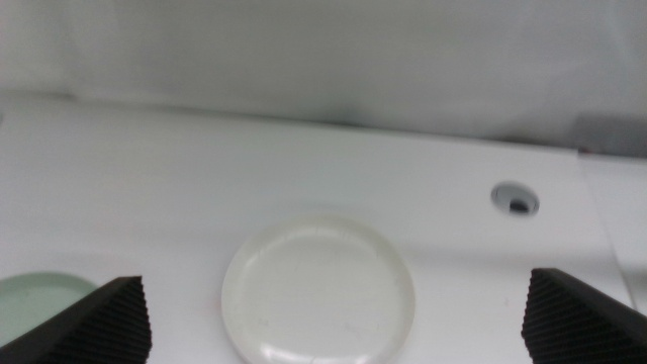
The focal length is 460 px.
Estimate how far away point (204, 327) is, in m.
0.423
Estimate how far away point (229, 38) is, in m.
0.554
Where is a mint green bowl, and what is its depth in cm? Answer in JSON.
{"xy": [41, 293], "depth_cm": 43.5}
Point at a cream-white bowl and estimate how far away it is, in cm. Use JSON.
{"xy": [318, 288], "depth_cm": 45.2}
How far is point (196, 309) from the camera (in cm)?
43.3
